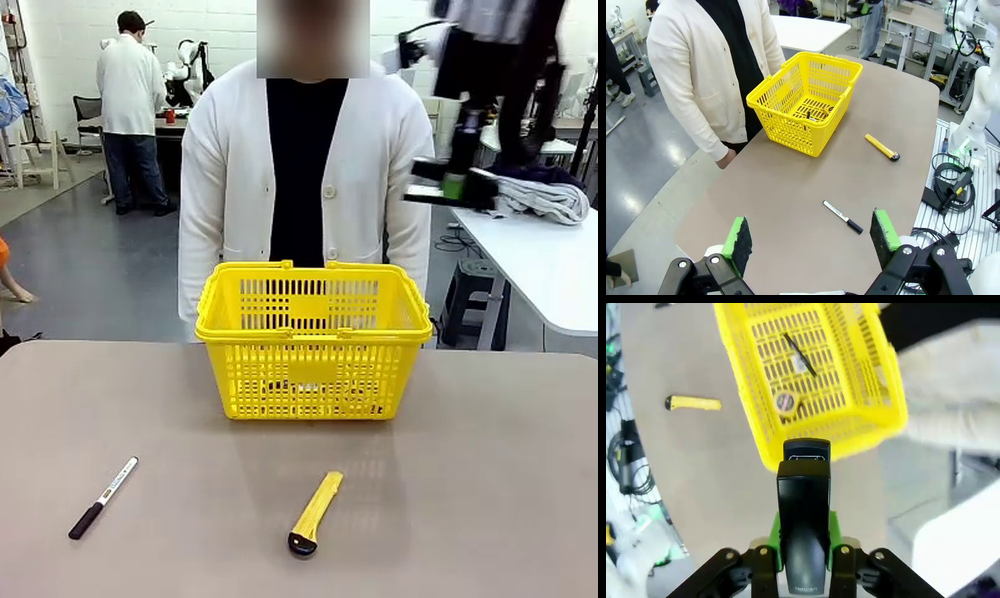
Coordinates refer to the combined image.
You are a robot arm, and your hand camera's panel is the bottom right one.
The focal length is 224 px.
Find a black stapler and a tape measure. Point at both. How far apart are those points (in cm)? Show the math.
Black stapler: pixel (803, 530), depth ≈ 12.5 cm
Tape measure: pixel (785, 402), depth ≈ 47.8 cm
Offset across the image ≈ 16.6 cm
Depth offset = 47.8 - 12.5 = 35.3 cm
Distance = √(offset across the image² + depth offset²) = √(16.6² + 35.3²) = 39.0 cm
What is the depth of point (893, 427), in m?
0.35
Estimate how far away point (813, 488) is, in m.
0.12
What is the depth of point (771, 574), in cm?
9.5
